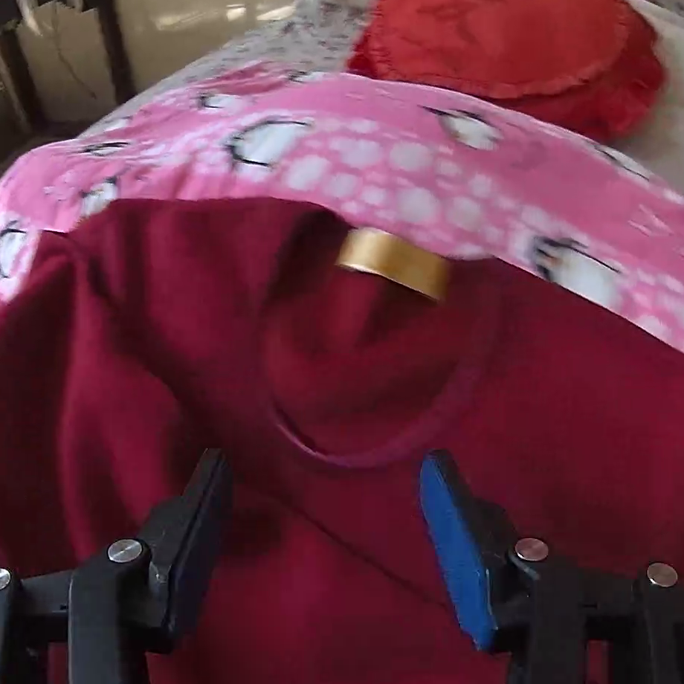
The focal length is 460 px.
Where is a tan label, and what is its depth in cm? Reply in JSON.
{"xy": [394, 263], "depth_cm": 18.6}
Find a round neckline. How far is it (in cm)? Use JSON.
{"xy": [360, 404], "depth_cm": 17.1}
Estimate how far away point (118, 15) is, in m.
1.210
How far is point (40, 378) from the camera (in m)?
0.188
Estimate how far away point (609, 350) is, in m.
0.153
